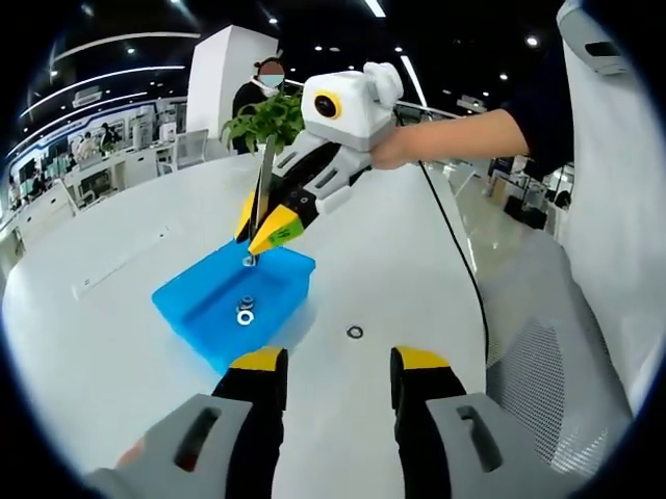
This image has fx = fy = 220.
How far off is the spot at pixel <430, 113> from whoever took this picture? [cm] Roughly is fine.

Roughly 454 centimetres.

How far off is the spot at pixel <301, 239> from whoever took this picture? [cm] Roughly is fine.

Roughly 40 centimetres.

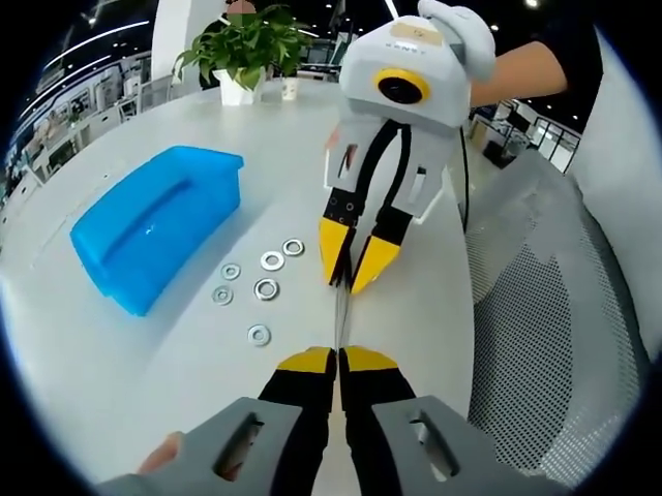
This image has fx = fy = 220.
How far off is the spot at pixel <226, 327> from whoever took this picture? [cm] Roughly is fine.

Roughly 13 centimetres.

How far off is the spot at pixel <221, 328> from whoever took this picture? [cm] Roughly is fine.

Roughly 13 centimetres.

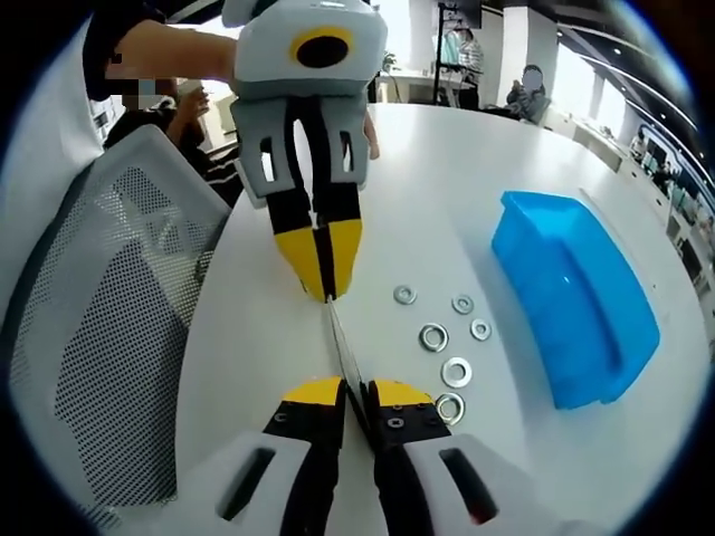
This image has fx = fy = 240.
How far off is the spot at pixel <410, 285> from whoever took this picture? [cm] Roughly is fine.

Roughly 16 centimetres.

How far off is the spot at pixel <277, 87> from whoever took this picture? [cm] Roughly is fine.

Roughly 9 centimetres.

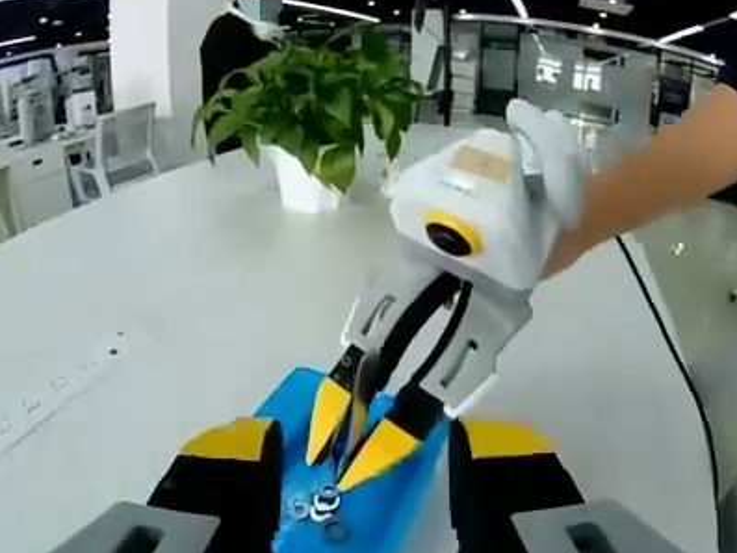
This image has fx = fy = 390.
How far off is the spot at pixel <502, 34> from whoever took this picture? [cm] Roughly is fine.

Roughly 475 centimetres.

How far off is the spot at pixel <270, 223> from whoever took this picture? [cm] Roughly is fine.

Roughly 66 centimetres.

